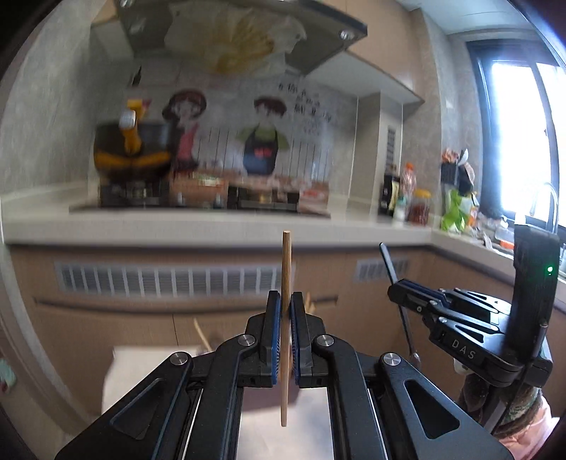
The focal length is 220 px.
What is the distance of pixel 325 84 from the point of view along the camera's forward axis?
963 mm

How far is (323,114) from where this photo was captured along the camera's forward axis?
3.338 ft

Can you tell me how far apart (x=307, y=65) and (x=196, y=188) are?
0.792 m

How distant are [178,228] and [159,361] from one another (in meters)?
0.319

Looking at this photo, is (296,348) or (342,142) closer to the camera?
(296,348)

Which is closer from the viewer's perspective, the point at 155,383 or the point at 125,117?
the point at 155,383

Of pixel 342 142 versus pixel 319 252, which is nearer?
pixel 319 252

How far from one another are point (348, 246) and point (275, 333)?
1.685 feet

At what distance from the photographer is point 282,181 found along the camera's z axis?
1.042 meters

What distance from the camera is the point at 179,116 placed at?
772mm

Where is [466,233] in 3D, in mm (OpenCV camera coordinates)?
(895, -32, 792)

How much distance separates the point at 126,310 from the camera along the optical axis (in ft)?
1.264

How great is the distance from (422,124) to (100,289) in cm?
145.8

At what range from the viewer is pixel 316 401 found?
0.355m

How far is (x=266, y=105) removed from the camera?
902 millimetres

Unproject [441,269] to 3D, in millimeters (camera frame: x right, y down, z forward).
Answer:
(592, 111, 659)

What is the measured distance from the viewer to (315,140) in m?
1.044
